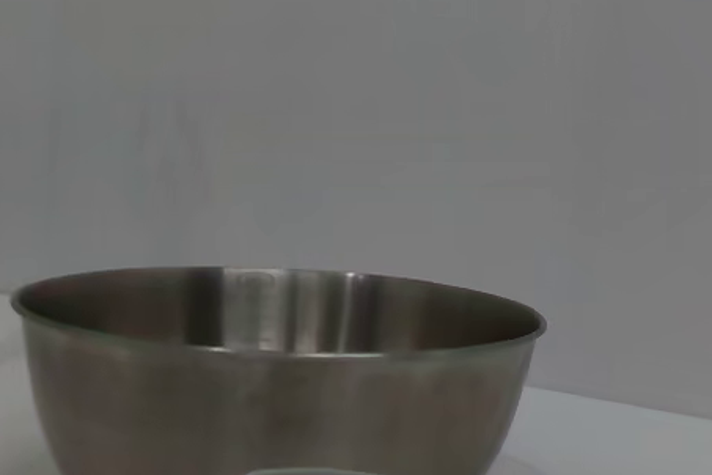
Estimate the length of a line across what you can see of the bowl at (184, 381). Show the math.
Real size ≈ 19.7 cm
Edge pixels: (40, 417), (531, 352)
Size in pixels = √((531 − 40)² + (417 − 352)²) = 495 px
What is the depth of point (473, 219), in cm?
68.9
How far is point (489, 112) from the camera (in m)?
0.679
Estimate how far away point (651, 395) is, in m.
0.646
